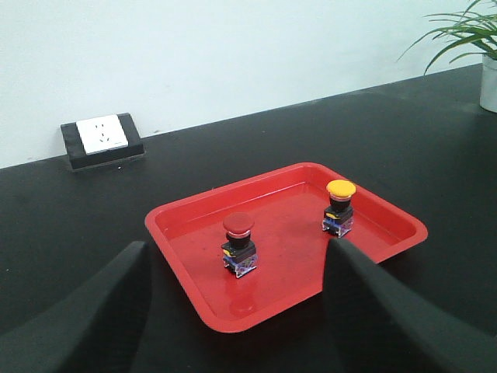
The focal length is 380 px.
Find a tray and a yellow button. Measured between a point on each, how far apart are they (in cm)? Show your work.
Tray: pixel (285, 200), depth ≈ 64.4 cm
Yellow button: pixel (340, 188), depth ≈ 52.5 cm
Gap across the image ≈ 6.7 cm
Depth gap = 64.4 - 52.5 = 11.9 cm
Straight-line distance = √(gap across the image² + depth gap²) = √(6.7² + 11.9²) = 13.7 cm
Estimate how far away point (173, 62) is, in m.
0.88
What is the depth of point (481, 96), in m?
1.01
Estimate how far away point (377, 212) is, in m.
0.57
